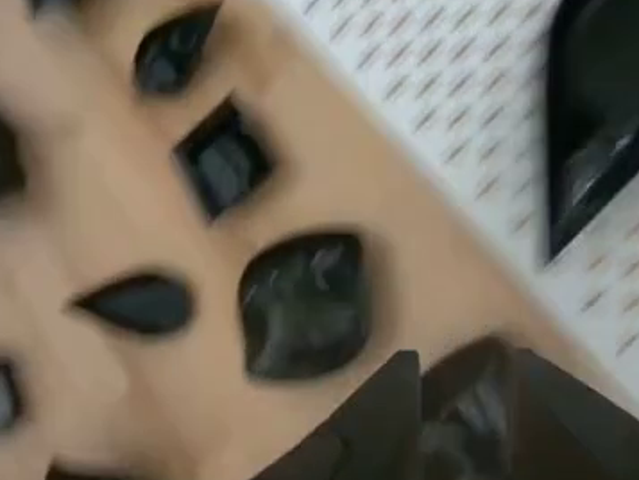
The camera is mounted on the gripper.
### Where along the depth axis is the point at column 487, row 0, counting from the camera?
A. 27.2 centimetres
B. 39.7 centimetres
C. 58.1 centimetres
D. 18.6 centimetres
D

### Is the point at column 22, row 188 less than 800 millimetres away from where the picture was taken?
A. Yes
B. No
A

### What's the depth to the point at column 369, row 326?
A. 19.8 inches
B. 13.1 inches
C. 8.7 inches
B

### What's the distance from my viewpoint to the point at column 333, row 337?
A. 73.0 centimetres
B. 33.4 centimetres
B

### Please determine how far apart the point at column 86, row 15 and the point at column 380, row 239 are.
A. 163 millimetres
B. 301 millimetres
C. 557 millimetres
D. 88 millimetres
B

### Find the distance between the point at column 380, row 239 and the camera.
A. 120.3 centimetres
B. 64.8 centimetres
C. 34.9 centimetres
C

